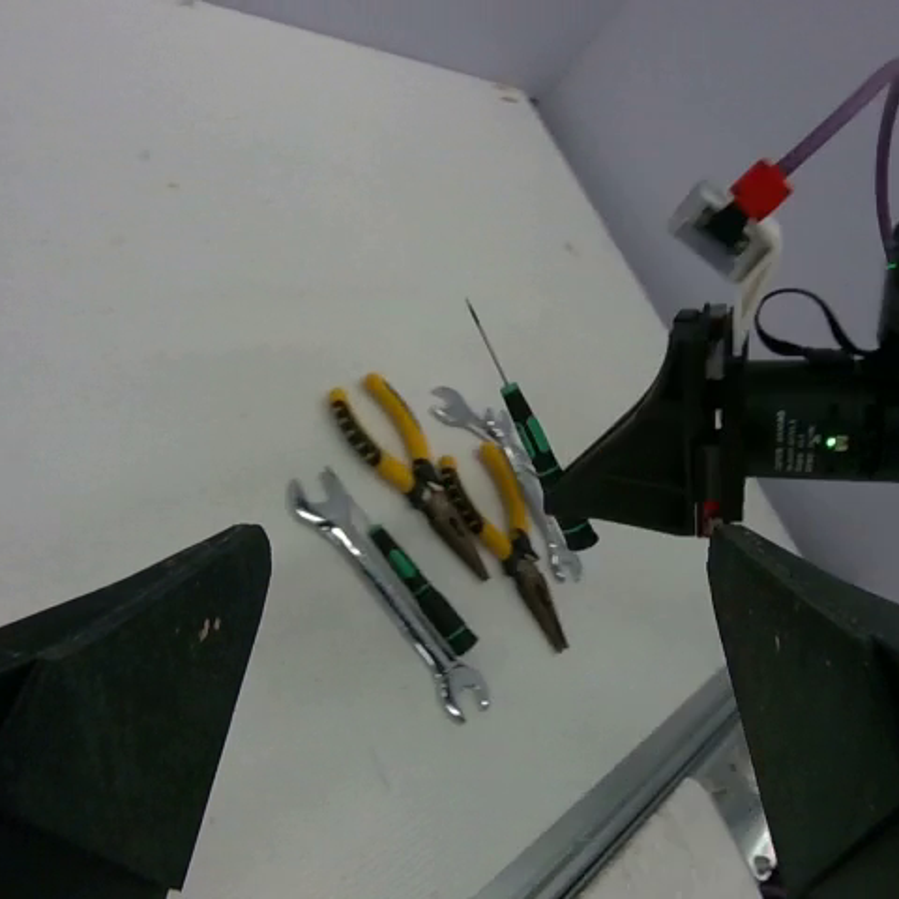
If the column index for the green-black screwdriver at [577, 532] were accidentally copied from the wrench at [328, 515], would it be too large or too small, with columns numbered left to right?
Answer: Too small
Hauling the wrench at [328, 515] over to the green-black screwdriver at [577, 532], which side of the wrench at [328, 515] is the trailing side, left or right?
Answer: Left
